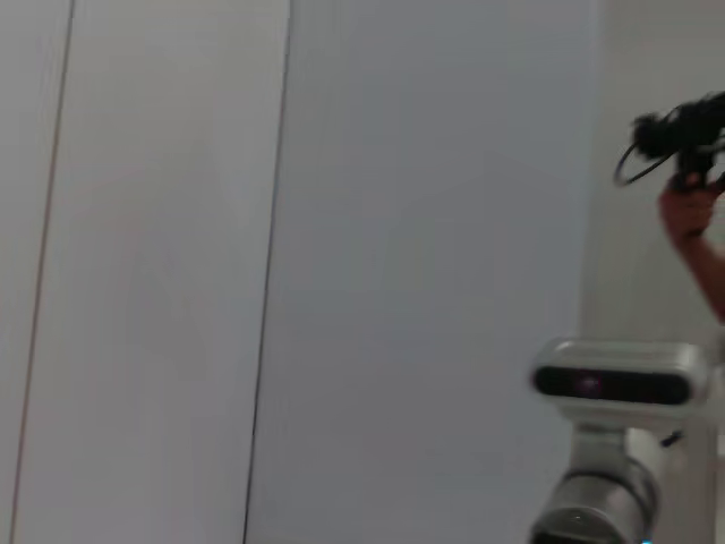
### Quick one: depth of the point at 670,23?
approximately 163.1 cm

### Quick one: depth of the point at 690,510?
approximately 151.1 cm

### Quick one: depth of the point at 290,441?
approximately 87.8 cm

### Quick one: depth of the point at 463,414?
approximately 83.1 cm

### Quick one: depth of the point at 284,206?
approximately 92.4 cm

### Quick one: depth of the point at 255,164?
approximately 88.3 cm

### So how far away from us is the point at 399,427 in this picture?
approximately 84.8 cm

